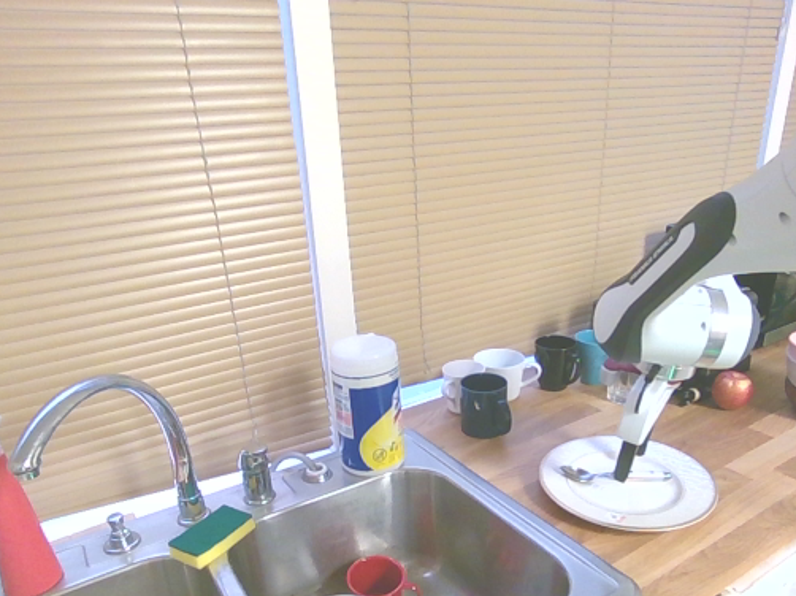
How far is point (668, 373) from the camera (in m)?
0.821
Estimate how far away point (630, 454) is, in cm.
87.7
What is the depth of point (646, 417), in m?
0.801
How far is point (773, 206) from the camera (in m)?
0.518
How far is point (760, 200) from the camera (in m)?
0.529
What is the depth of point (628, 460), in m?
0.885
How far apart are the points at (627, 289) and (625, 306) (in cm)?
2.0
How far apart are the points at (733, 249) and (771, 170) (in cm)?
6.9
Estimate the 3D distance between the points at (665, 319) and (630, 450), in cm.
24.7
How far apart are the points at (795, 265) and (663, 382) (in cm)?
30.2
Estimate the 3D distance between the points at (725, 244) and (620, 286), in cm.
15.8
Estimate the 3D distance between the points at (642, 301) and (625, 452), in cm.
29.7
